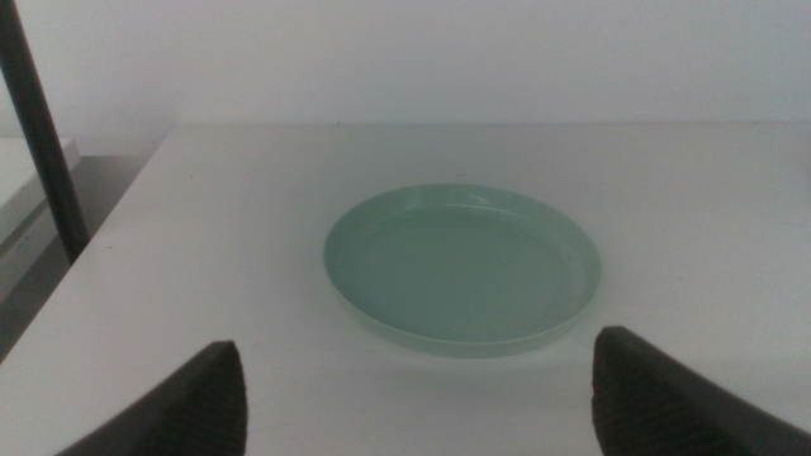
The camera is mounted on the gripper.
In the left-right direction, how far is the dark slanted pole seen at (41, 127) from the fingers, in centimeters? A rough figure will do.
My estimate is 24 cm to the left.
